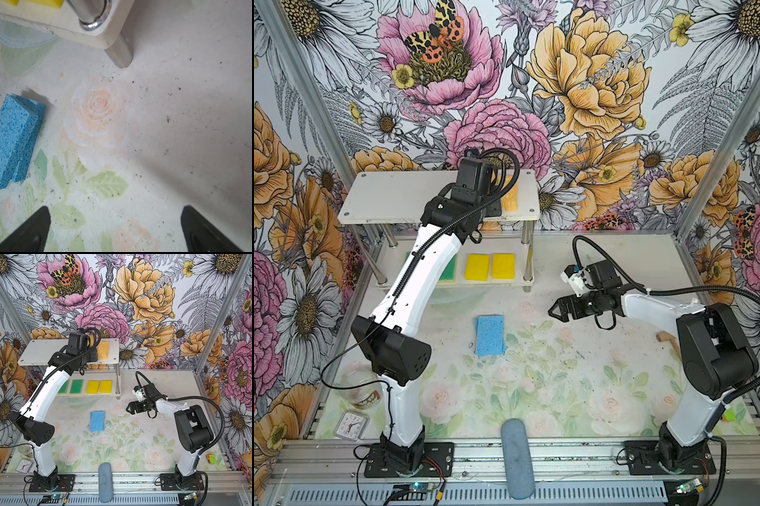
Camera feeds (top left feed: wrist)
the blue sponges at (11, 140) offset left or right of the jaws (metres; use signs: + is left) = +0.149
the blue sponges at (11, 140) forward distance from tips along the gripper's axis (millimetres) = 119
